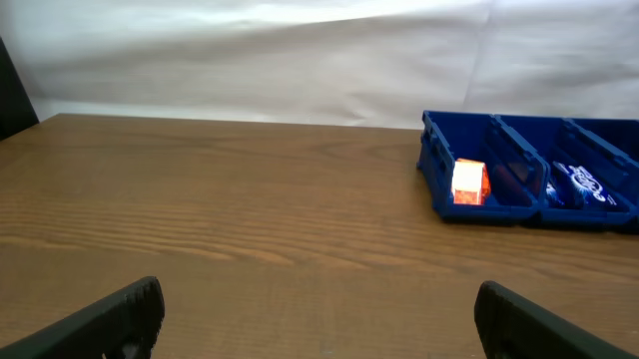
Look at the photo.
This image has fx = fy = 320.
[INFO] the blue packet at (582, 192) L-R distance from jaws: 29 cm right
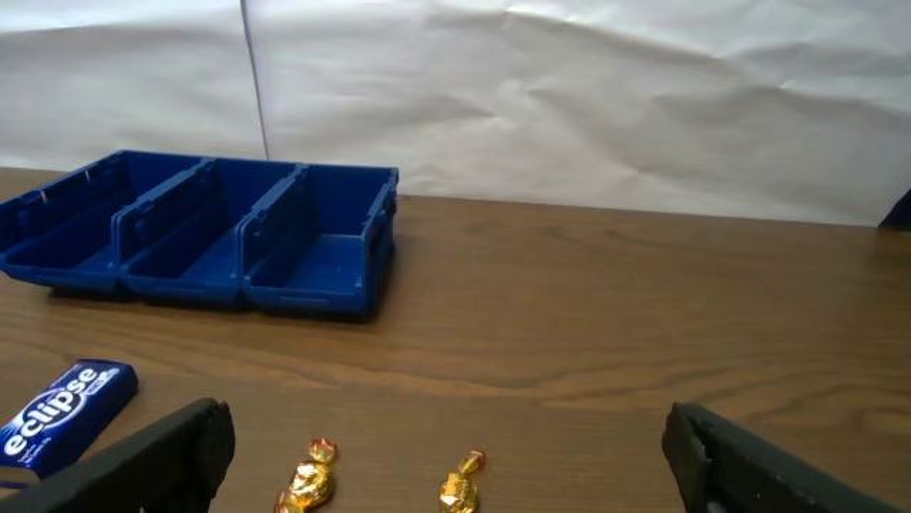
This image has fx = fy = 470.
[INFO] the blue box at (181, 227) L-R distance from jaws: 26 cm left
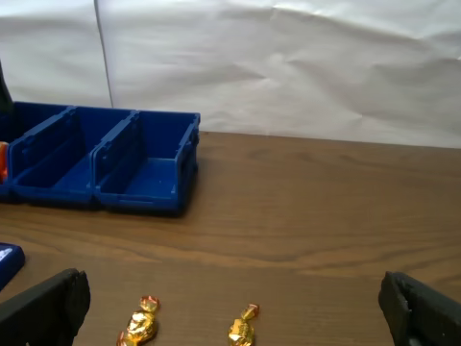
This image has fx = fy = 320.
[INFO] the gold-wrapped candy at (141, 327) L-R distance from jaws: 8 cm left
